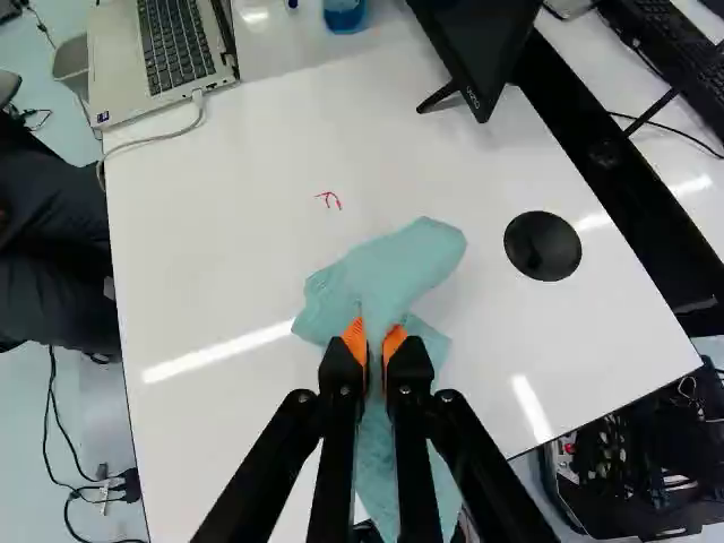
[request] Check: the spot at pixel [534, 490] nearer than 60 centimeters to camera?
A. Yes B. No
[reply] B
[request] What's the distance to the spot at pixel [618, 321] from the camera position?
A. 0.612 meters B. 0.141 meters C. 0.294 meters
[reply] C
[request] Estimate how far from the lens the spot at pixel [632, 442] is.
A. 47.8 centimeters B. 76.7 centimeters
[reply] B
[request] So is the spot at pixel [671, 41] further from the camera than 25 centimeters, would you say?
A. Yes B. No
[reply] A
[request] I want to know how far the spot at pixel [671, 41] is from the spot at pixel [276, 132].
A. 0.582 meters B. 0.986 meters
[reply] A
